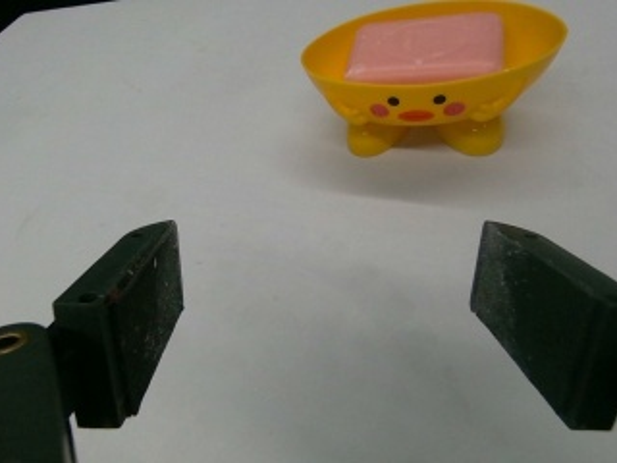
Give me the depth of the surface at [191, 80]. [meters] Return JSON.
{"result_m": 0.358}
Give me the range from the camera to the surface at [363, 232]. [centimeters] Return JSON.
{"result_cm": 22.1}
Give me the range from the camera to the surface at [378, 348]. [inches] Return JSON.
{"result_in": 7.2}
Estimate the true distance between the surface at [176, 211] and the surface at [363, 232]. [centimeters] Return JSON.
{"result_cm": 12.1}
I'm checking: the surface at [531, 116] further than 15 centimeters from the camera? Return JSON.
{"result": true}
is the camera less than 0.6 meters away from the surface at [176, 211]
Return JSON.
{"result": true}
